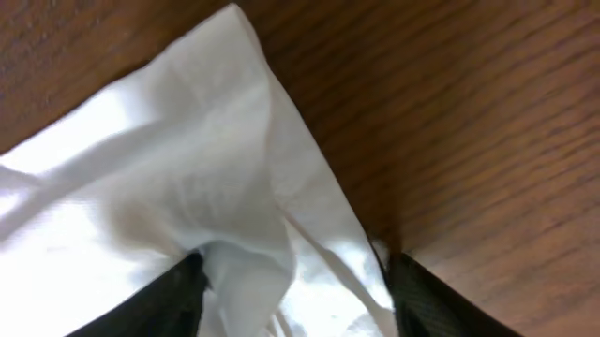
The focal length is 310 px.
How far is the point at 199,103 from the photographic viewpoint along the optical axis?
0.258 feet

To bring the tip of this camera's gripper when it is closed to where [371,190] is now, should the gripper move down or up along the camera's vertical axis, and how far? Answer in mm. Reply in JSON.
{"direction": "up", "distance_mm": 28}

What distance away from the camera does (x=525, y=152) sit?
7.9 cm

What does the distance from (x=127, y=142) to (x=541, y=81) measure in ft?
0.354

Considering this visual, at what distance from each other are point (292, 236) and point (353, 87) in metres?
0.046

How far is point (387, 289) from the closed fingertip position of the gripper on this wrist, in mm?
29

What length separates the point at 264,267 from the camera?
0.096 meters

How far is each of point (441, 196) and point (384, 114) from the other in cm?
2.9

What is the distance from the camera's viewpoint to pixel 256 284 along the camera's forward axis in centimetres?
9.8

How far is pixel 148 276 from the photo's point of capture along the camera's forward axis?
0.099 metres

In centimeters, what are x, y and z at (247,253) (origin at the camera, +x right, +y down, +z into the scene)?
(-1.6, 2.7, 9.5)

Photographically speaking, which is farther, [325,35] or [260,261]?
[260,261]

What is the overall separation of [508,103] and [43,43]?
11.9 centimetres

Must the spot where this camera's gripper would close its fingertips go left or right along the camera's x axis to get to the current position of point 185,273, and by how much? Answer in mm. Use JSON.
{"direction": "left", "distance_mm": 29}

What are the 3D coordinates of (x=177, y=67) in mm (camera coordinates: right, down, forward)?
(-30, -25, 76)

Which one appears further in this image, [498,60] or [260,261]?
[260,261]

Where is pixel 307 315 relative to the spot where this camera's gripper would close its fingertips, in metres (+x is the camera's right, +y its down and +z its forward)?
(0.004, 0.015, 0.006)

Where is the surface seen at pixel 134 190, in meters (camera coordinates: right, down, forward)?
(-0.048, 0.007, 0.089)

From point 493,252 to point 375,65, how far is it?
0.065 meters

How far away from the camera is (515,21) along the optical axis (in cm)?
7.0

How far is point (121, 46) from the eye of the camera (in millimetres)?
76

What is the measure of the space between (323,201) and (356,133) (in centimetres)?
2.2

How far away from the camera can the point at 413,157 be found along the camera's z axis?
82 mm

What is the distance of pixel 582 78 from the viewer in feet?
0.239
